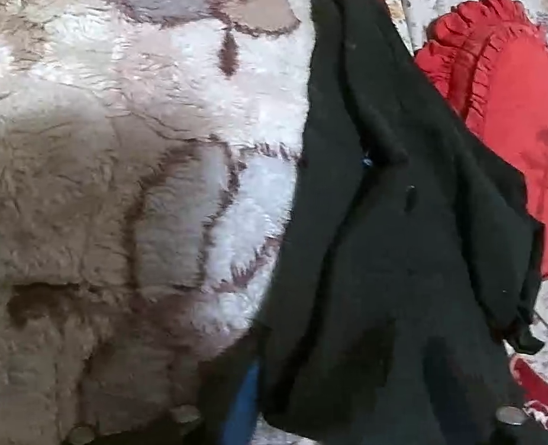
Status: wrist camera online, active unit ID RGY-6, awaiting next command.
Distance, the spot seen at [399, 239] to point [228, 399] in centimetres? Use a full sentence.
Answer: The 3D distance between the spot seen at [399, 239] and point [228, 399] comes to 13.6 centimetres.
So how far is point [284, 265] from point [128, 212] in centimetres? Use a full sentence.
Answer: Measured in 3D, the distance from point [284, 265] to point [128, 212] is 6.0 centimetres.
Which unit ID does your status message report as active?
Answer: RGY-6
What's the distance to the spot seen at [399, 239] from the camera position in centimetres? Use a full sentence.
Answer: In camera coordinates, the spot seen at [399, 239] has a depth of 18.8 centimetres.
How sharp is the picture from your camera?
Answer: Somewhat soft and blurry
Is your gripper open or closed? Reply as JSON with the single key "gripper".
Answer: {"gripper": "open"}
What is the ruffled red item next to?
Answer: It is next to the black cloth.
